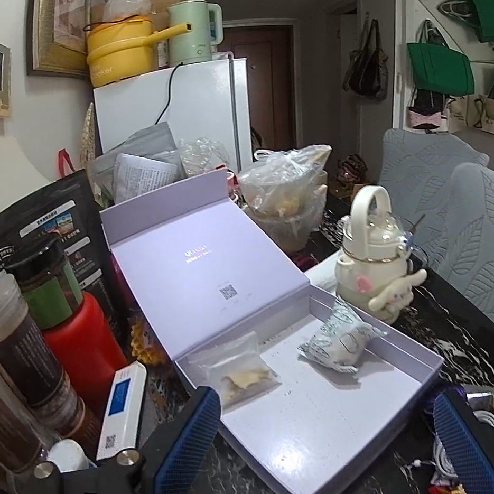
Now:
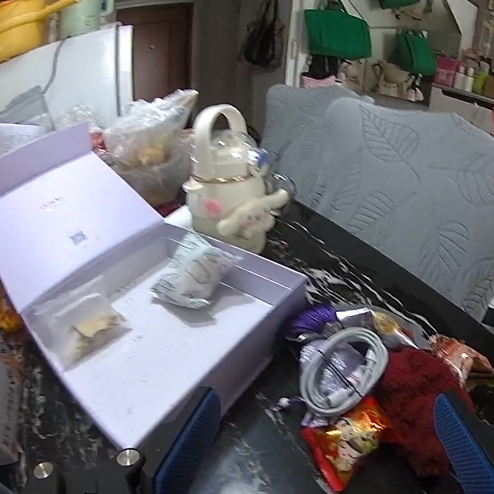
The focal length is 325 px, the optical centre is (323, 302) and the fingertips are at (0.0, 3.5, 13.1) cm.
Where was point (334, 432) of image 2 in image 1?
[456, 492]
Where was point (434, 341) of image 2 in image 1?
out of view
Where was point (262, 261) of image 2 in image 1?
[405, 338]
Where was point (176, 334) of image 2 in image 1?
[324, 394]
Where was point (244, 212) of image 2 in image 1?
[391, 291]
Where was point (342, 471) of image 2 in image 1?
out of view
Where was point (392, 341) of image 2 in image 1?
out of view
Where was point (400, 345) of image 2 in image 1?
out of view
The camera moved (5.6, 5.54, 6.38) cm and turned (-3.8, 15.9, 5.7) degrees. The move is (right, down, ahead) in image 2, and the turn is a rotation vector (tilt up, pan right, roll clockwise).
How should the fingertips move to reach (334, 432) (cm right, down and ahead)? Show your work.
Match in image 1: (456, 492)
Lens distortion: too large to triangulate
Depth by eye ≈ 21.3 cm
Right of the camera ≈ 0.7 cm
Down from the camera ≈ 9.0 cm
Offset = (right, down, depth) - fingertips = (0.7, 9.0, 21.3) - (0.0, 3.5, 13.1) = (0.7, 5.5, 8.2) cm
Would closing now pinch that exact spot? no
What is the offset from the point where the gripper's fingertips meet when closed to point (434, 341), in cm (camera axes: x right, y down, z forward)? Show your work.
Match in image 1: out of view, so can't triangulate
Depth by eye ≈ 27.8 cm
Right of the camera ≈ 9.9 cm
Down from the camera ≈ 3.4 cm
Offset = (right, down, depth) - fingertips = (9.9, 3.4, 27.8) - (0.0, 3.5, 13.1) = (9.9, -0.1, 14.7) cm
Would closing now pinch that exact spot? no
